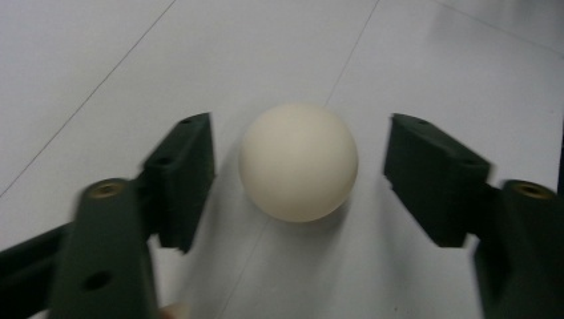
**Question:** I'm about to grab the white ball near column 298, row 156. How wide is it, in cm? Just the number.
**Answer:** 3.7

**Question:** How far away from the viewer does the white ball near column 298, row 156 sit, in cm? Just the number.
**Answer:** 8.3

